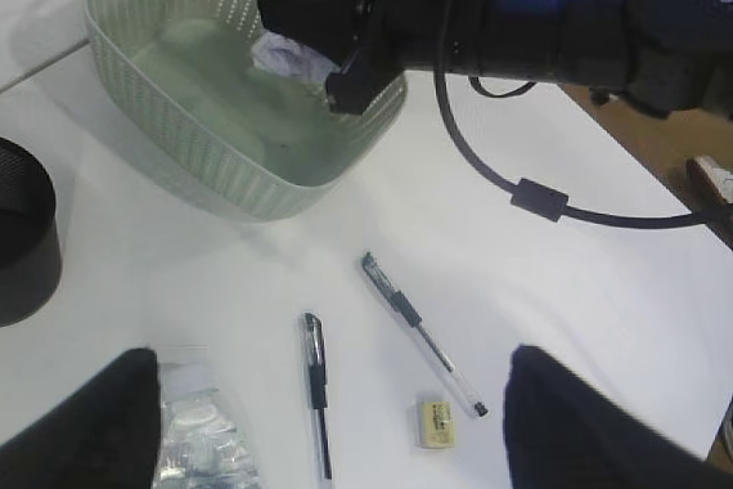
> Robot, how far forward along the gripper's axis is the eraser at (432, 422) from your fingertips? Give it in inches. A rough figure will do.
11 in
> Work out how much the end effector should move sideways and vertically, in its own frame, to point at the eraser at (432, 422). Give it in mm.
right by 75 mm; down by 224 mm
